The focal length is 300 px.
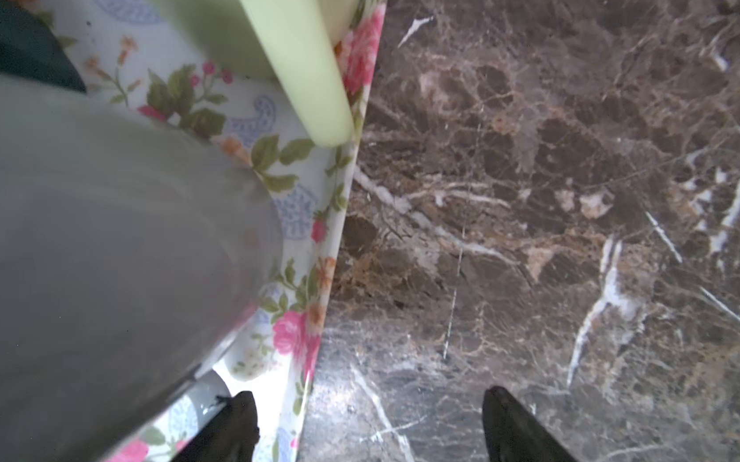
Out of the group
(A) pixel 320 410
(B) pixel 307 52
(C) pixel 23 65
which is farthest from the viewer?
(A) pixel 320 410

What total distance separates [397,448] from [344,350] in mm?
53

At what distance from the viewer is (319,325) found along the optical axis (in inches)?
4.53

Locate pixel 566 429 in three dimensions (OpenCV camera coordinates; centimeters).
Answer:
(9.8, 9.3, 14.5)

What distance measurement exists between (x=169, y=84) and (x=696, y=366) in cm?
27.3

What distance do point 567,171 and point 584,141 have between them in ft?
0.048

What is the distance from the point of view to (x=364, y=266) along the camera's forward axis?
13.2 cm

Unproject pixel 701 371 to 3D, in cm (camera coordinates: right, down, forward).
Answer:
(16.8, 6.7, 14.7)

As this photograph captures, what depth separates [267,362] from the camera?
129 millimetres

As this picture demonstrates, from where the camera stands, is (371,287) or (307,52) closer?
(307,52)

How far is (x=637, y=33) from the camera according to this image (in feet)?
0.434

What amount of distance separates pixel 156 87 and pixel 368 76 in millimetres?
83

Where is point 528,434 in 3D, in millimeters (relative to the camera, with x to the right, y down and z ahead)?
(38, 46, 70)

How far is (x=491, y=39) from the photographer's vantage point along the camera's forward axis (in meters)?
0.128

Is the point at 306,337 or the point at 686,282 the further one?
the point at 686,282

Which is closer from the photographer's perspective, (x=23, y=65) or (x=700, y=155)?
(x=23, y=65)

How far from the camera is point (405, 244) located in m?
0.133

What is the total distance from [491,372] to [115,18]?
0.210 m

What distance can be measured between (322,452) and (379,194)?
0.380ft

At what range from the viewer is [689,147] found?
5.43 inches

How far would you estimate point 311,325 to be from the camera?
0.118 metres

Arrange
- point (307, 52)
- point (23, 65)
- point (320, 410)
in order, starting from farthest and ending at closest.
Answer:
point (320, 410)
point (23, 65)
point (307, 52)

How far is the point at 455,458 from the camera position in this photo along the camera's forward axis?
0.467ft
